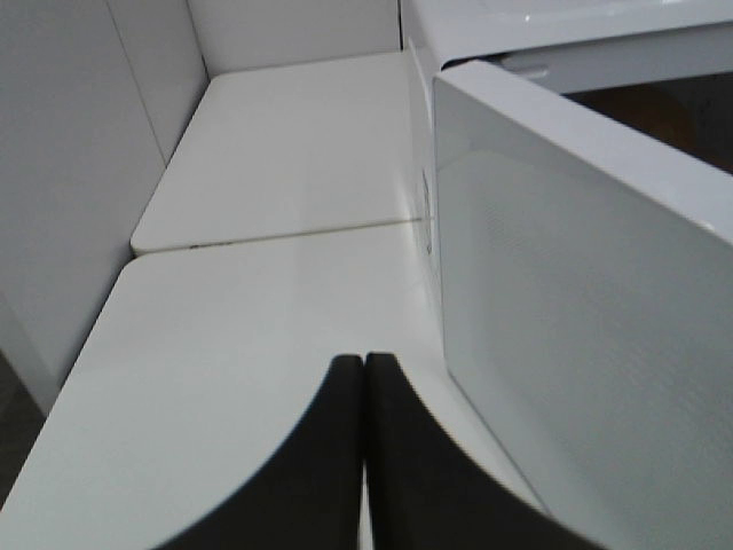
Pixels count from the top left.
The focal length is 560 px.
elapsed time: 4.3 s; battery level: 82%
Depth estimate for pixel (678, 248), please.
approximately 204 mm
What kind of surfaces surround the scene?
The scene is mostly smooth, plain white panels, like those of cabinets or an appliance.
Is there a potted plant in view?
No, there isn't.
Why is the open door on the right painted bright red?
The open door on the right is white, not red.
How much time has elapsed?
The elapsed time is 4.3 seconds.
